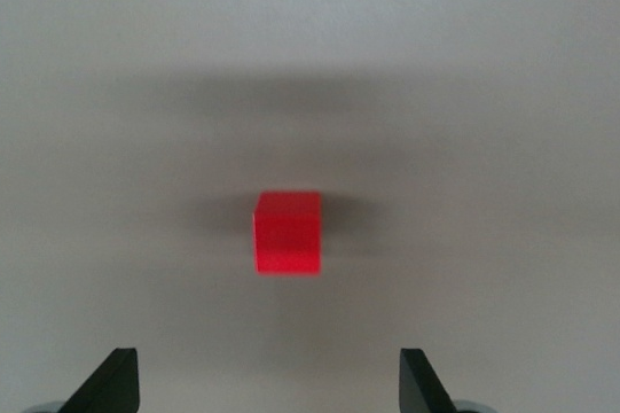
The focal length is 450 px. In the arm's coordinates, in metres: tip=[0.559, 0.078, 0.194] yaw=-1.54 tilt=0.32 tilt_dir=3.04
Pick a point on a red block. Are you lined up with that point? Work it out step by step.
Red block: at (285, 215)
Where the gripper would land: (295, 171)
Gap right in the image ≈ -0.004 m
Gap up in the image ≈ -0.013 m
Image right, in the arm's axes = (cos(yaw), sin(yaw)) = (cos(-1.54), sin(-1.54)) = (0.031, -1.000)
Image up, in the arm's axes = (-sin(yaw), cos(yaw)) = (1.000, 0.031)
Move = gap right × image right + gap up × image up = -0.004 × (0.031, -1.000) + (-0.013) × (1.000, 0.031) = (-0.013, 0.004) m
Target = tip + move = (0.559, 0.078) + (-0.013, 0.004) = (0.546, 0.082) m
Distance to move = √((-0.013)² + 0.004²) = 0.014 m
Lined up (within 0.02 m)? 0.014 < 0.02, so yes
